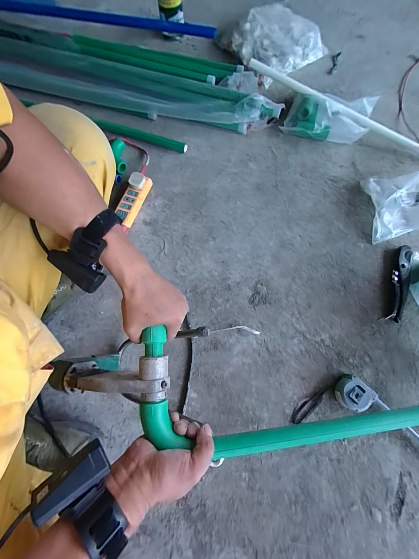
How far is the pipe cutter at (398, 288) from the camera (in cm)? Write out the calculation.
Opposite edges: (406, 245), (391, 321)
True span across the view: about 18.3 cm
Span in the image = sqrt((406 - 391)^2 + (321 - 245)^2) = 77 px
Focal length: about 230 px
Distance from the camera = focal length * true span / span in the image = 230 * 18.3 / 77 = 54.7 cm
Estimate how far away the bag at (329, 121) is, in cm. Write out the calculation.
Opposite edges: (279, 126), (368, 130)
True span across the view: about 25.2 cm
Span in the image = sqrt((368 - 279)^2 + (130 - 126)^2) = 89 px
Distance from the camera = focal length * true span / span in the image = 230 * 25.2 / 89 = 65.1 cm
